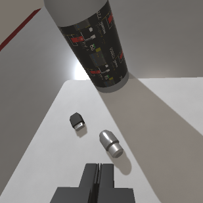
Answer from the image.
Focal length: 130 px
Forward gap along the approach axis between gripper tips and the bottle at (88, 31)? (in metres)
0.066 metres.

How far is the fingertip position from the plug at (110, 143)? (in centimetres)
5.1 centimetres.

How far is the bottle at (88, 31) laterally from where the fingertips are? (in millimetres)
Left 16 millimetres.

